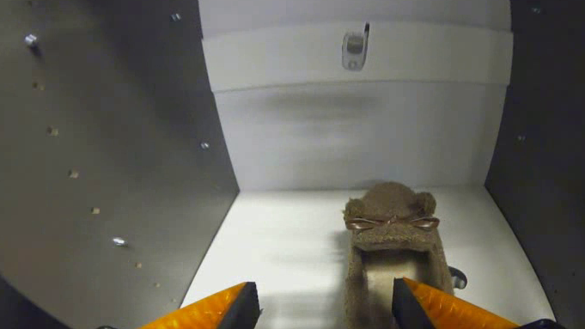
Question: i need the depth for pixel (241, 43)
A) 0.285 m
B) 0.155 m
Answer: A)

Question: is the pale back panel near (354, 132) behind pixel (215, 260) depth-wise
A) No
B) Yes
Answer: B)

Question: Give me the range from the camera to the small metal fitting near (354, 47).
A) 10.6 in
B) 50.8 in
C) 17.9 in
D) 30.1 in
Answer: A)

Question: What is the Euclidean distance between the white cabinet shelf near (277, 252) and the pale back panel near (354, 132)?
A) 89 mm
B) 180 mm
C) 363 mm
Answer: B)

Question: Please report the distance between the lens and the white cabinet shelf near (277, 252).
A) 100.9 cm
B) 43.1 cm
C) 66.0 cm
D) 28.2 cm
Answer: D)

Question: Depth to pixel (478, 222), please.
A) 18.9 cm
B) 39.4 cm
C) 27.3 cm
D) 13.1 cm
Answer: C)

